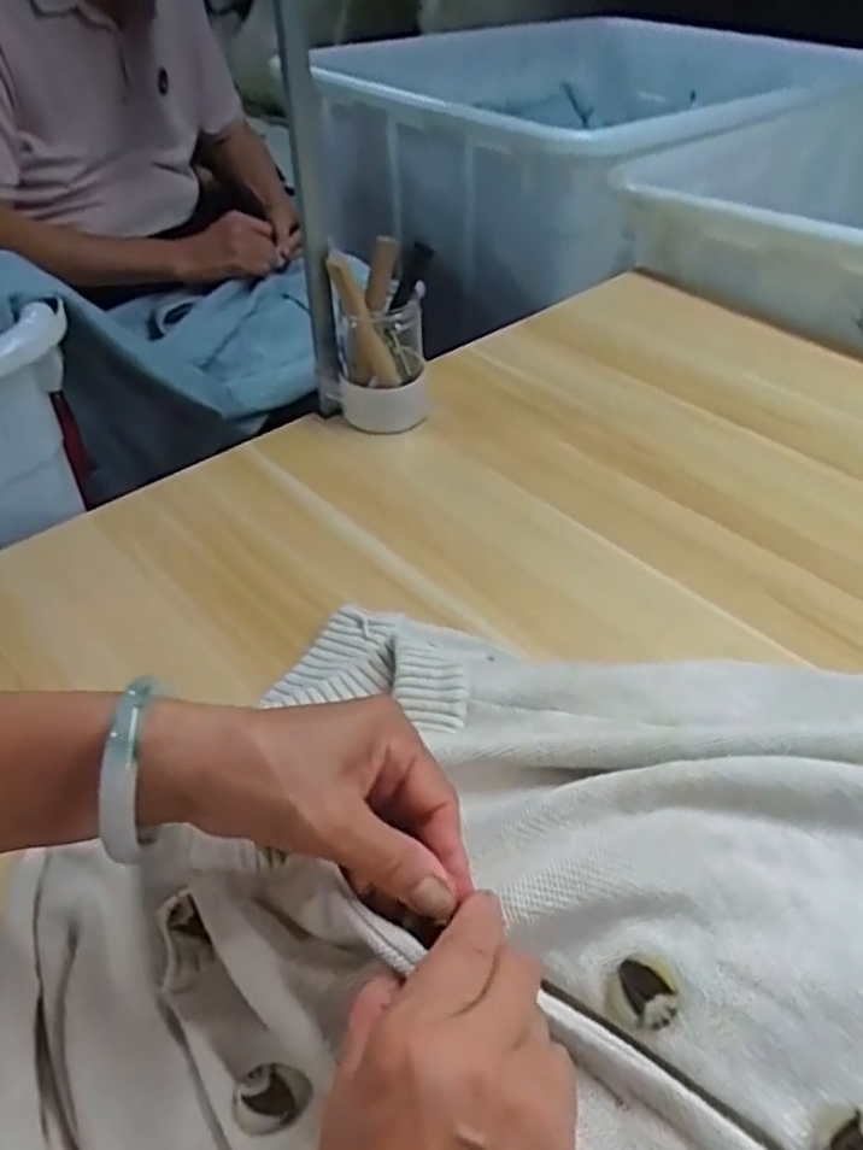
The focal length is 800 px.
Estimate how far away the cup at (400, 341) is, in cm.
74.5
